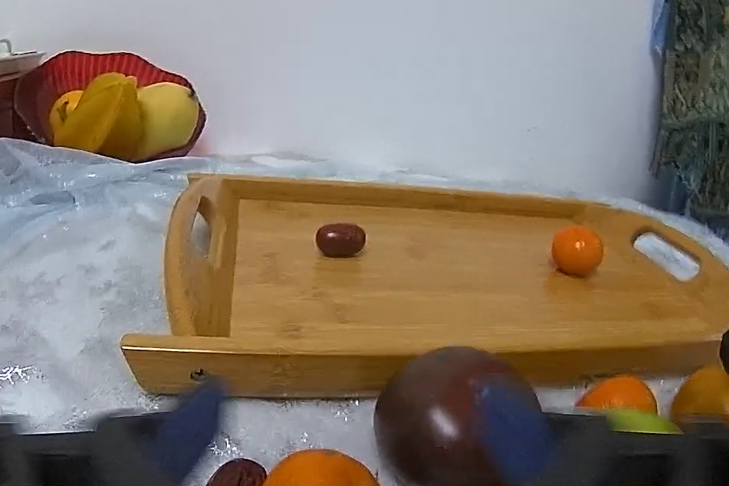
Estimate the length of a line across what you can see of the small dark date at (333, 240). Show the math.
True span ≈ 3.2 cm
Edges: (315, 240), (365, 240)
Span in the image = 365 − 315 = 50 px
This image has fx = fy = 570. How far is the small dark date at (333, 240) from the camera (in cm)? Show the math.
Distance = focal length × true span / span in the image = 570 × 3.2 / 50 = 36.5 cm
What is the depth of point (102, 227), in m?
0.39
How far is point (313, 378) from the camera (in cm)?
23.1
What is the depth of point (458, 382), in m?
0.20
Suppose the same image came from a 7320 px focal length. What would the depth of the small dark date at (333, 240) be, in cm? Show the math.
Distance = focal length × true span / span in the image = 7320 × 3.2 / 50 = 468.5 cm
